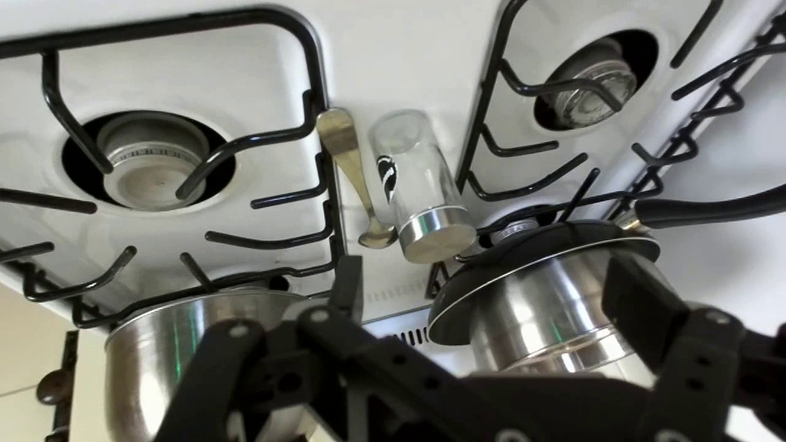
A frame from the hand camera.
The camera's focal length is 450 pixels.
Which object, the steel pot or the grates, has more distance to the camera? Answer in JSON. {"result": "steel pot"}
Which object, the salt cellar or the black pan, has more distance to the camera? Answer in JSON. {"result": "black pan"}
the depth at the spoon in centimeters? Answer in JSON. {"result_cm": 31.7}
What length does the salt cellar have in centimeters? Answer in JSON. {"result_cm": 10.1}
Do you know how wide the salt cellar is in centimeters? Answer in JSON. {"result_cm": 4.4}
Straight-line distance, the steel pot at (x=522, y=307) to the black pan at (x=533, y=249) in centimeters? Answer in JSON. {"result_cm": 5.7}
